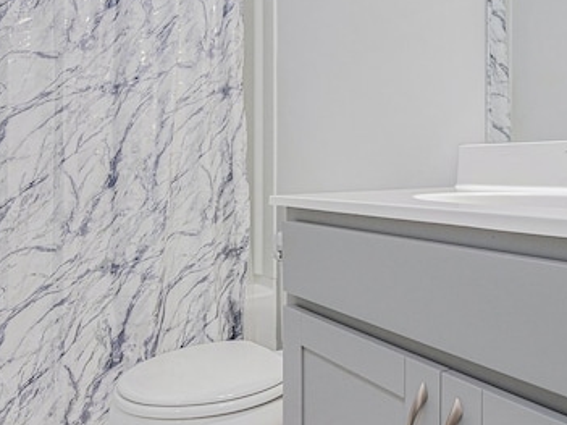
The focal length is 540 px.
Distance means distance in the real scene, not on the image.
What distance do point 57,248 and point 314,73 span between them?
3.08ft

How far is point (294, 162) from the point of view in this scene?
1.82 metres

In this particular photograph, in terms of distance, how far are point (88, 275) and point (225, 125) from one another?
0.66 m

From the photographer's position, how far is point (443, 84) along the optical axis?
1345mm

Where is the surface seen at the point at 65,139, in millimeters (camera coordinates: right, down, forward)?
(-634, -211, 1516)

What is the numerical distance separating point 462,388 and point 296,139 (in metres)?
1.23

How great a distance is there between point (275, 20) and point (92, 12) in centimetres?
63

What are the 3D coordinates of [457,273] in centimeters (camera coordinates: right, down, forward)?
(21, 7, 68)

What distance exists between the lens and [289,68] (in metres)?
1.82

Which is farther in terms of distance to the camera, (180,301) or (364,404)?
(180,301)

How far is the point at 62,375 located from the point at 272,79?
118cm

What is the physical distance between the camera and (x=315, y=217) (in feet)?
3.24

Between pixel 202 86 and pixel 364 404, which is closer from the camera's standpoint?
pixel 364 404

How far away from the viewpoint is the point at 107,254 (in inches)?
63.0

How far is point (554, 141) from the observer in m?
1.15

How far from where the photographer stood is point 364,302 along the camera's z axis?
2.71 ft

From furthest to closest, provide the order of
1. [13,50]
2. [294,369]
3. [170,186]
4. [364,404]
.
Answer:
1. [170,186]
2. [13,50]
3. [294,369]
4. [364,404]

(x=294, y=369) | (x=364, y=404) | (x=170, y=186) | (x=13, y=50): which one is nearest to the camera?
(x=364, y=404)

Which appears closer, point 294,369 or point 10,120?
point 294,369

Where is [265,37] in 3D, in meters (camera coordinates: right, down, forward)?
(-0.07, -0.62, 1.91)

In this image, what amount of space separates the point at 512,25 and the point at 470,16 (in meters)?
0.10

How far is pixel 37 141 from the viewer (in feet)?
4.83

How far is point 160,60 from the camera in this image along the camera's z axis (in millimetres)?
1673
